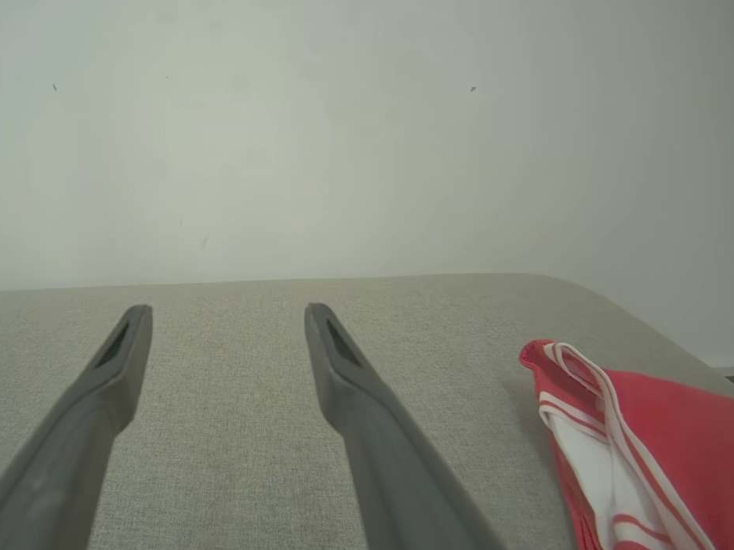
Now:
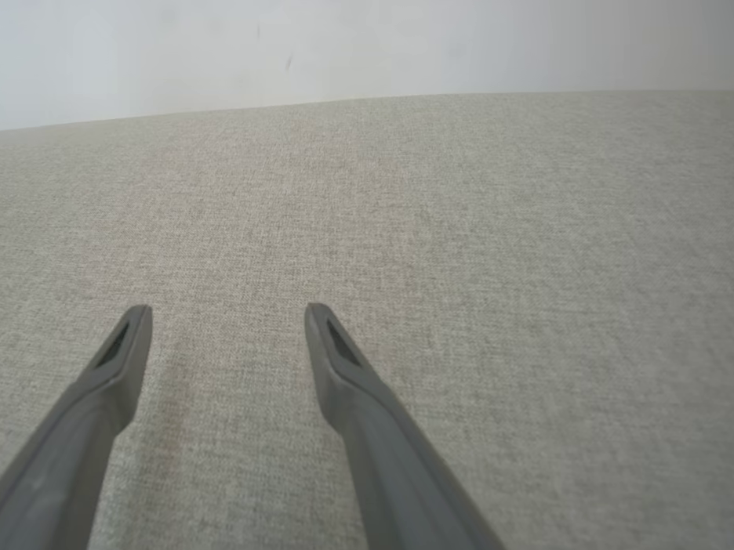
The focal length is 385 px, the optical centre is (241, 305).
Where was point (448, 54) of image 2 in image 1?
[311, 246]
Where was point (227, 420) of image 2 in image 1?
[138, 510]
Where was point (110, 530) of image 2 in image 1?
out of view
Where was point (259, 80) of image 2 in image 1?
[183, 258]
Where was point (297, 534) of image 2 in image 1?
out of view
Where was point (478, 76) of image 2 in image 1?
[333, 259]
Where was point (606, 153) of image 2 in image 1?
[368, 337]
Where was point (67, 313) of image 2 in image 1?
hidden
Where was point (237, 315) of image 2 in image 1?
[148, 449]
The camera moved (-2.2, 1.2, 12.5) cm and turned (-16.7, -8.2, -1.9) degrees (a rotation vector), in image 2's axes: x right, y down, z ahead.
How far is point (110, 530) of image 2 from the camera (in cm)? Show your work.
In image 1: out of view, so can't triangulate
Depth by eye ≈ 9.8 cm
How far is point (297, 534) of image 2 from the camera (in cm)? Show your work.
In image 1: out of view, so can't triangulate
Depth by eye ≈ 9.2 cm
